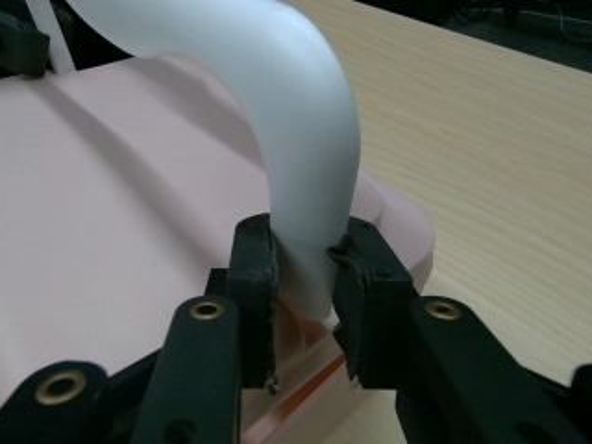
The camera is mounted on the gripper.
Prompt: Report the point-to-point distance between the pink lid at [78, 213] and the point at [302, 119]. Answer in centimeters.
Response: Approximately 11.2 centimeters.

Prompt: What depth would a depth sensor at the camera report for the point at [302, 119], in centimeters?
Response: Approximately 7.5 centimeters.

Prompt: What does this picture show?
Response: It shows a black gripper grasping a smooth, curved white piece above a pale pink object on a table.

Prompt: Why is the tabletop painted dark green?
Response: The tabletop isn't dark green; it has a light wood-grain surface.

Prompt: What is the depth value of the pink lid at [78, 213], in centimeters?
Response: Approximately 14.8 centimeters.

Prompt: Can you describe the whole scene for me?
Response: A black two-fingered gripper holds the end of a thick, curved white piece that looks like a handle or tube. Beneath it is a pale pink object with rounded corners, resting on a light wood-grain table. The area beyond the table is dark, and a thin cable can be seen there.

